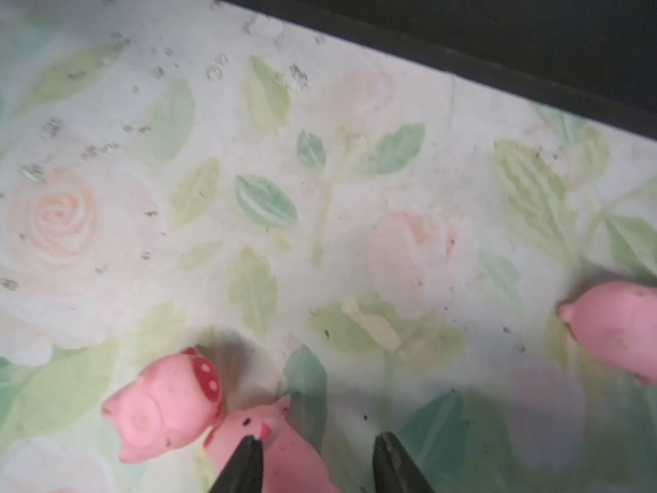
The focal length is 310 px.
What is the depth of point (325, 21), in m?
0.16
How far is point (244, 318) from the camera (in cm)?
14.3
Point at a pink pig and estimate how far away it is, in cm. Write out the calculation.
Pixel: (166, 406)
Opposite edges: (114, 425), (220, 383)
Size in the image = sqrt((220 - 114)^2 + (425 - 383)^2) = 114 px
Actual size: about 4.1 cm
Distance = focal length * actual size / size in the image = 310 * 4.1 / 114 = 11.1 cm
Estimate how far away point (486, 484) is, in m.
0.12
